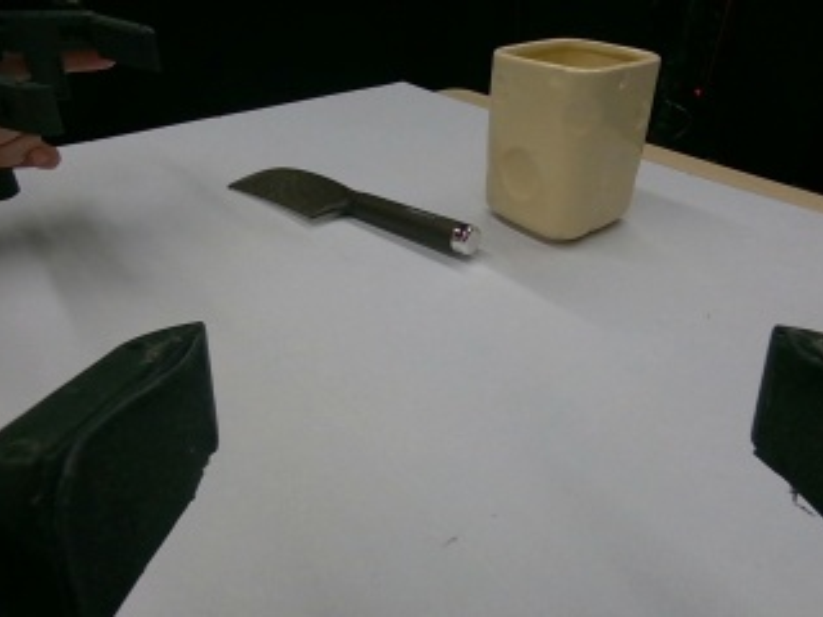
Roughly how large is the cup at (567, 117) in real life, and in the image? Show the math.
Real size ~ 13.6 cm
Edges: (547, 238), (580, 40)
Size in pixels = sqrt((580 - 547)**2 + (238 - 40)**2) = 201 px
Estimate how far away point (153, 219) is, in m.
0.40
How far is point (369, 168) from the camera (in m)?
0.47
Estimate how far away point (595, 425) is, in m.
0.24
